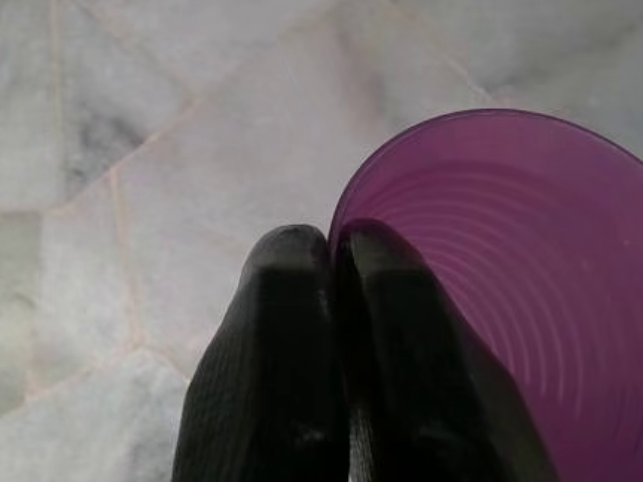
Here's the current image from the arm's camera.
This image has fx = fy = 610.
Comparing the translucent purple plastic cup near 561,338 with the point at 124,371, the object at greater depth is the point at 124,371.
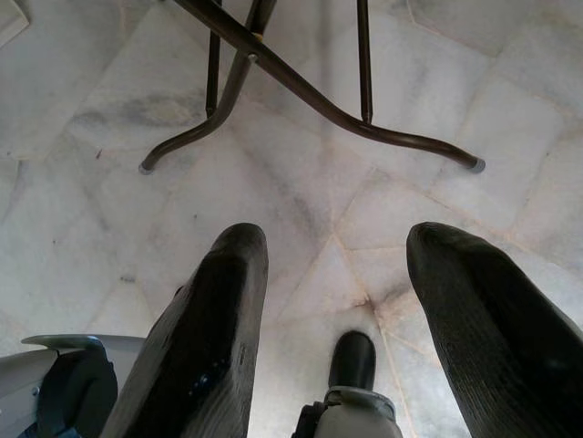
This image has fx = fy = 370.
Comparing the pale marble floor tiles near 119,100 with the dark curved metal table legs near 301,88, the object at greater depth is the pale marble floor tiles.
